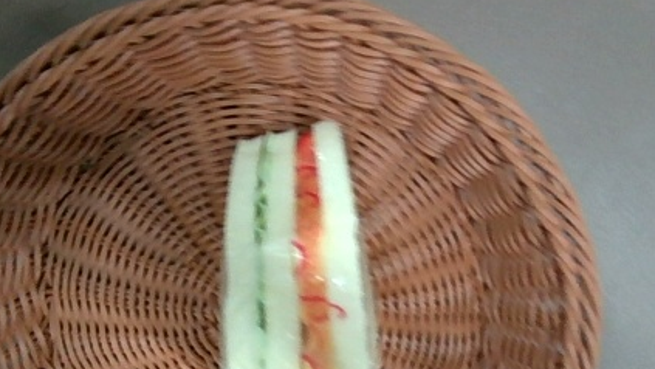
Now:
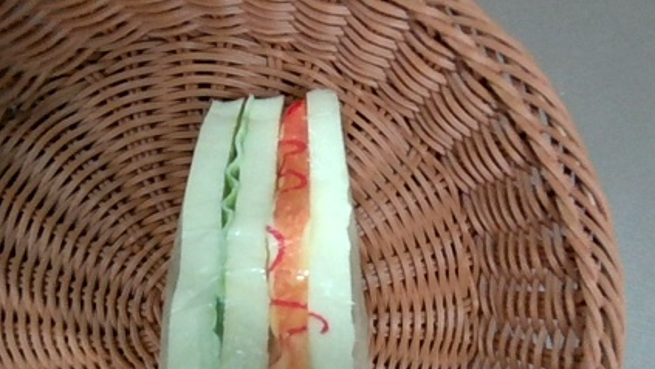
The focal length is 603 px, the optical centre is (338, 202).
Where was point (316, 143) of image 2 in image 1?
[324, 167]
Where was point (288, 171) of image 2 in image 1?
[304, 192]
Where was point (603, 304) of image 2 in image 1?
[577, 271]
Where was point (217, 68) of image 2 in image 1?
[240, 111]
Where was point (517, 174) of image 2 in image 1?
[495, 170]
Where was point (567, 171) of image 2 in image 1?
[535, 165]
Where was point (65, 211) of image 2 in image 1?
[135, 240]
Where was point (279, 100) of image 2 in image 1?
[292, 132]
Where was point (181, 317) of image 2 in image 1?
[233, 317]
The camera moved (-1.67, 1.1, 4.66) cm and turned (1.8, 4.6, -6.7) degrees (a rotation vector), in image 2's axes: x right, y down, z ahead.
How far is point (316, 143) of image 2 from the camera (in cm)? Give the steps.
Match in image 1: (324, 167)
Lens distortion: small
Without the rotation = (324, 167) rotated by (-1.8, -4.6, 6.7) degrees = (279, 182)
Disparity in y = 182 - 143 = 39 px
Pixels from centre = 182 - 202 = -20 px
Depth = (focal length · move down - pixels from centre · move ahead) / disparity = (603 · 1.1 - (-20) · 4.66) / 39 = (663.3 - (-93.2)) / 39 = 756.5 / 39 = 19.4 cm
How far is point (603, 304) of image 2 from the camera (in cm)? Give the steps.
Match in image 1: (577, 271)
Lens distortion: small
Without the rotation = (577, 271) rotated by (-1.8, -4.6, 6.7) degrees = (513, 312)
Disparity in x = 513 - 603 = -90 px
Pixels from centre = 513 - 338 = 175 px
Depth = (focal length · move right - pixels from centre · move ahead) / disparity = (603 · (-1.67) - 175 · 4.66) / (-90) = (-1007.01 - 815.5) / (-90) = -1822.51 / (-90) = 20.3 cm
